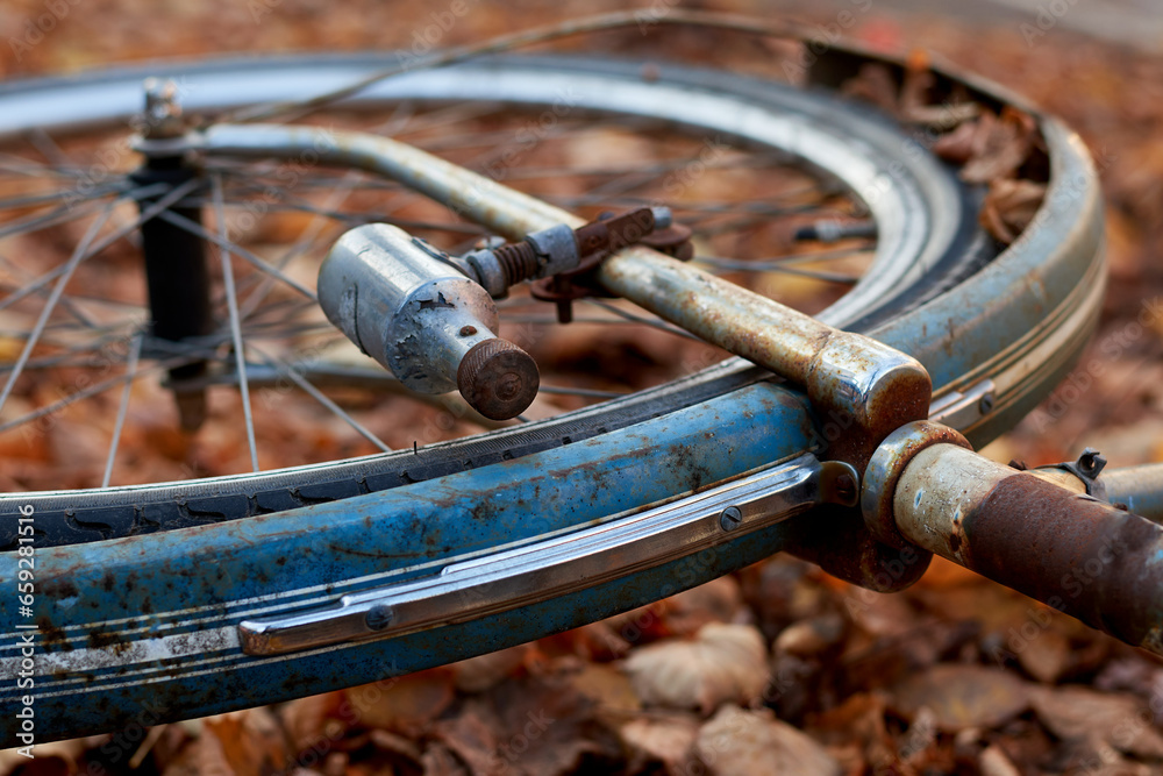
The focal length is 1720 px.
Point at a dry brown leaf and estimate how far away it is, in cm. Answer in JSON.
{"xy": [701, 668], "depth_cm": 78.9}
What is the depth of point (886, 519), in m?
0.548
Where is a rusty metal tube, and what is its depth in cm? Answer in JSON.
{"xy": [650, 282], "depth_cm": 61.5}
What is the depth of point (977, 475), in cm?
52.3
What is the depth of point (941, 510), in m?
0.524
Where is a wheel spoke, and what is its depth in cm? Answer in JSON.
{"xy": [234, 321], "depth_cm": 70.7}
